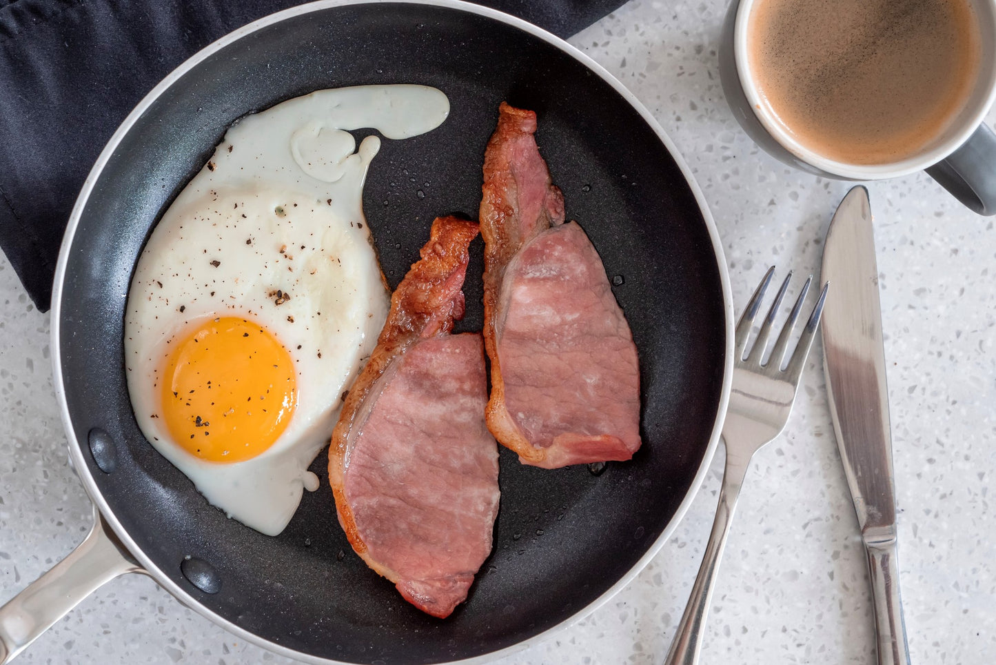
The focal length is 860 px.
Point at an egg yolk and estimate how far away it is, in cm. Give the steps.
Location: (227, 390)
Edge pixels: (211, 461), (244, 319)
Size in the image = √((244 - 211)² + (461 - 319)²) = 146 px
True size ≈ 4.8 cm
Distance = focal length × true size / size in the image = 860 × 4.8 / 146 = 28.3 cm
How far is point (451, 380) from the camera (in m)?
0.305
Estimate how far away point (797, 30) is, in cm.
27.4
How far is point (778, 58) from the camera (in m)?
0.276
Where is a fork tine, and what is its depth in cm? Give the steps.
Location: (806, 339)
Edge pixels: (791, 380), (828, 282)
Size in the image = √((828 - 791)² + (380 - 282)²) = 105 px
True size ≈ 3.6 cm
Distance = focal length × true size / size in the image = 860 × 3.6 / 105 = 29.5 cm
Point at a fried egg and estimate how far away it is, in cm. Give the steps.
Location: (264, 296)
Edge pixels: (200, 492), (340, 89)
Size in the image = √((340 - 200)² + (492 - 89)²) = 427 px
True size ≈ 14.5 cm
Distance = focal length × true size / size in the image = 860 × 14.5 / 427 = 29.2 cm
